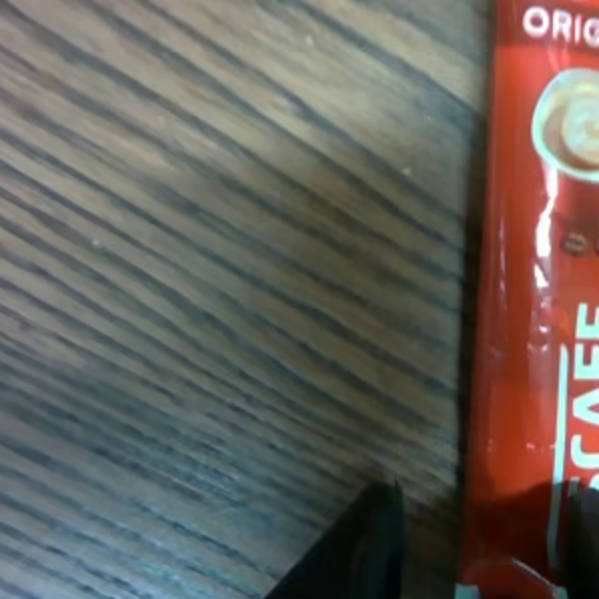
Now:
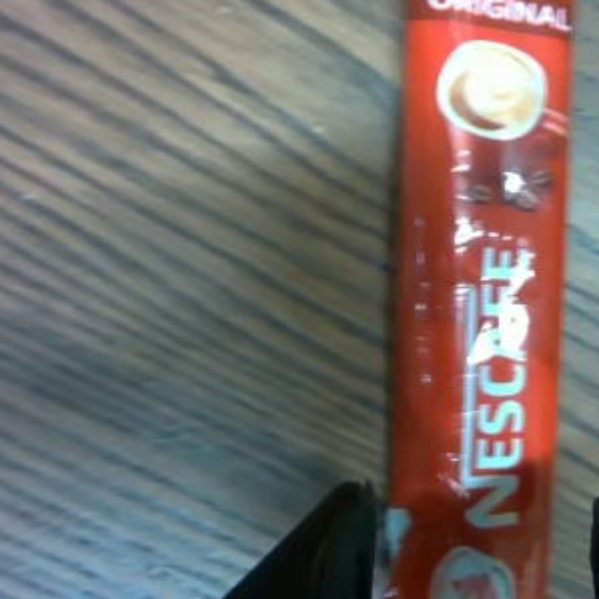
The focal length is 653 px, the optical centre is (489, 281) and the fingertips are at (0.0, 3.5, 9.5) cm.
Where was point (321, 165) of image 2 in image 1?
[406, 208]
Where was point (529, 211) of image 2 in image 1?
out of view
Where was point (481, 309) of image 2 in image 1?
[573, 371]
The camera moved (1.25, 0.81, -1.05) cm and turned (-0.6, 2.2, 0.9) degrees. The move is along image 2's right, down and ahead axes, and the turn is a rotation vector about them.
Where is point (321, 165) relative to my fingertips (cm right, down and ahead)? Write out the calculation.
Match in image 1: (406, 208)
Lens distortion: small
With the camera's turn undone = (406, 208) rotated by (0.6, -2.2, -0.9) degrees = (379, 202)
Disparity in x = 379 - 321 = 58 px
Pixels from centre = 379 - 489 = -110 px
Depth = (focal length * move right - pixels from centre * move ahead) / disparity = (653 * 1.25 - (-110) * (-1.05)) / 58 = (816.25 - 115.5) / 58 = 700.75 / 58 = 12.1 cm
Right of the camera = (x - centre x) * depth / focal length = (321 - 489) * 12.1 / 653 = -3.1 cm
Down from the camera = (y - centre y) * depth / focal length = (165 - 281) * 12.1 / 653 = -2.1 cm
From the fingertips = (right, down, depth) - fingertips = (-3.1, -2.1, 12.1) - (0.0, 3.5, 9.5) = (-3.1, -5.6, 2.6) cm
Between the fingers? no
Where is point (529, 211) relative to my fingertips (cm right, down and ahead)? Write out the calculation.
Match in image 1: out of view, so can't triangulate
Depth by eye ~ 10.6 cm
Right of the camera = (x - centre x) * depth / focal length = (529 - 489) * 10.6 / 653 = 0.6 cm
Down from the camera = (y - centre y) * depth / focal length = (211 - 281) * 10.6 / 653 = -1.1 cm
From the fingertips = (right, down, depth) - fingertips = (0.6, -1.1, 10.6) - (0.0, 3.5, 9.5) = (0.6, -4.6, 1.1) cm
Between the fingers? no
